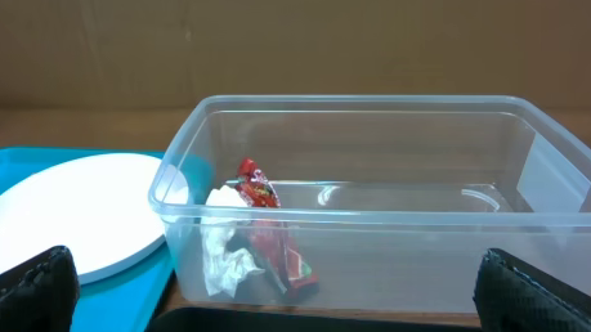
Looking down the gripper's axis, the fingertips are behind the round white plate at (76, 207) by 263 mm.
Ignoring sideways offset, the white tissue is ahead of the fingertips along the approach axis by 148 mm.
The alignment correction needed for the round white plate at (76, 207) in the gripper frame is 197 mm to the left and 181 mm down.
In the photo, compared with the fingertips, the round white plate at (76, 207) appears higher.
